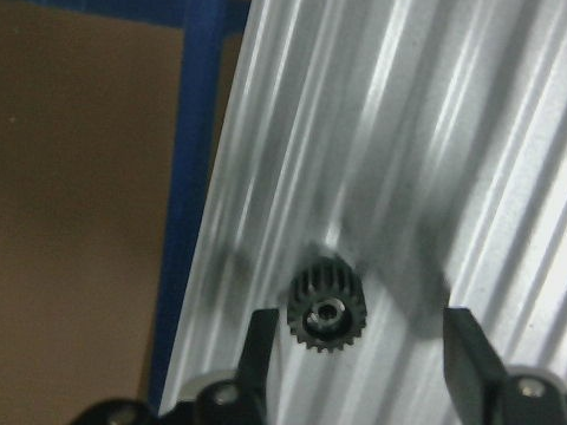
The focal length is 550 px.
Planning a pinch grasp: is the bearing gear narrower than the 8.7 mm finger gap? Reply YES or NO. NO.
